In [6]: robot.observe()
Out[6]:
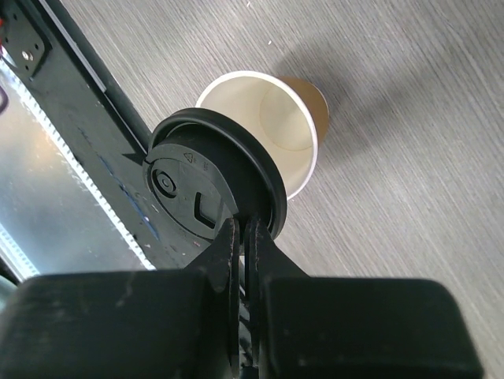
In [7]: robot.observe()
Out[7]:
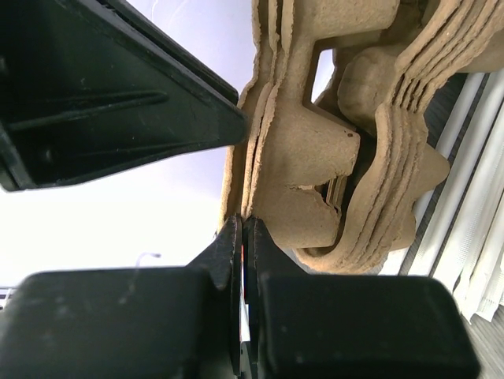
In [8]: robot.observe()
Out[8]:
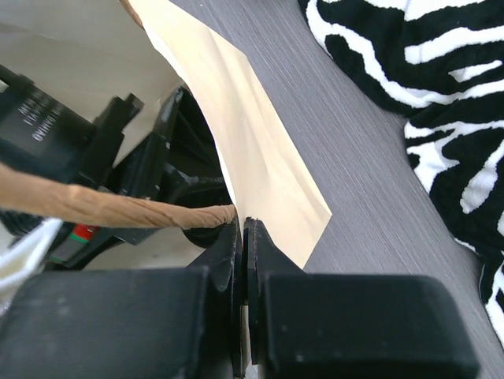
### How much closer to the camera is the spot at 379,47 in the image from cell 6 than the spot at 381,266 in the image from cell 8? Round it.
19 centimetres

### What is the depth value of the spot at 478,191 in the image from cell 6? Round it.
23 centimetres

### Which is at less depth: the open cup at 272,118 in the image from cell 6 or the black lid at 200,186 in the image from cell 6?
the black lid

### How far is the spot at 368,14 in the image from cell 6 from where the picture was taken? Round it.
22 centimetres

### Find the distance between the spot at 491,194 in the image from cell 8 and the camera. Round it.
38 centimetres

